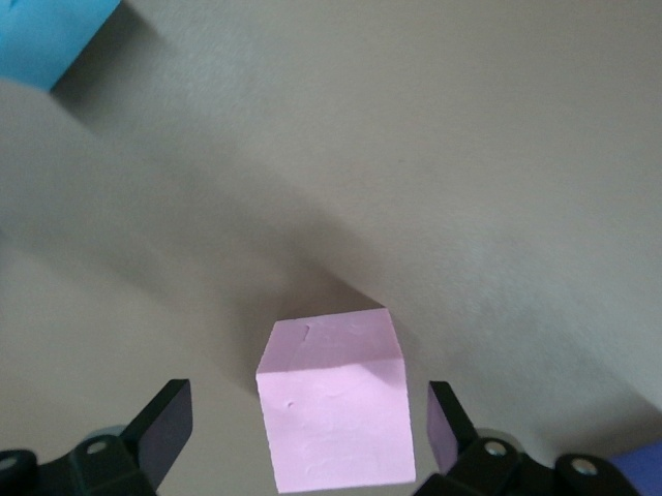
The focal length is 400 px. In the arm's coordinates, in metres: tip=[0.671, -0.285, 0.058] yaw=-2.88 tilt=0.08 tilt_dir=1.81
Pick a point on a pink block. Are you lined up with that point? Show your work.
Pink block: pixel (333, 402)
Going straight down, the gripper lands at: (309, 400)
Offset right in the image: about 0.010 m
Offset up in the image: about -0.002 m
Image right, in the arm's axes = (cos(yaw), sin(yaw)) = (cos(-2.88), sin(-2.88)) = (-0.966, -0.259)
Image up, in the arm's axes = (-sin(yaw), cos(yaw)) = (0.259, -0.966)
Move = offset right * image right + offset up * image up = 0.010 * (-0.966, -0.259) + (-0.002) * (0.259, -0.966) = (-0.010, -0.001) m
New position = tip + move = (0.671, -0.285) + (-0.010, -0.001) = (0.661, -0.286) m
Distance to move = sqrt((-0.010)^2 + (-0.001)^2) = 0.010 m
Lined up (within 0.02 m)? 0.010 < 0.02, so yes
